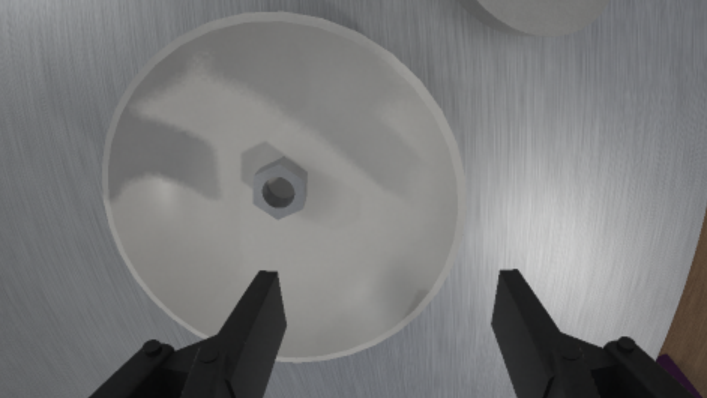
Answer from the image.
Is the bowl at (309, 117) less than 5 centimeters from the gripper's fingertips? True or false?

False.

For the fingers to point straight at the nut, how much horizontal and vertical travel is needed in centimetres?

4.5 centimeters to the left, 1.9 centimeters up.

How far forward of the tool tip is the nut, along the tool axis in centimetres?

3.8 centimeters.

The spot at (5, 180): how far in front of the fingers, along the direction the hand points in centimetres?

3.6 centimeters.

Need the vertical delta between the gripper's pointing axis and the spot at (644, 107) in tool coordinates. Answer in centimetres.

5.7 centimeters up.

